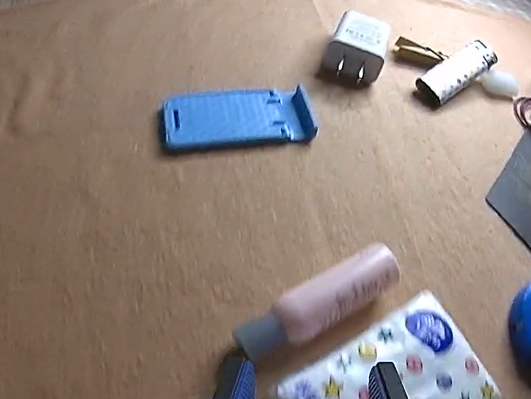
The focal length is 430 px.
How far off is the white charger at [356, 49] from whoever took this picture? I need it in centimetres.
23.6 centimetres

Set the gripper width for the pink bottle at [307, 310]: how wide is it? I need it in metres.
0.020 metres

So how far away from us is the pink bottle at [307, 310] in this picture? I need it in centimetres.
15.6 centimetres

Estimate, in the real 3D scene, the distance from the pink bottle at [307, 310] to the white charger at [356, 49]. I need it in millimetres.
168 millimetres

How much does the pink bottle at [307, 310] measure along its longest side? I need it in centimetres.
7.0 centimetres

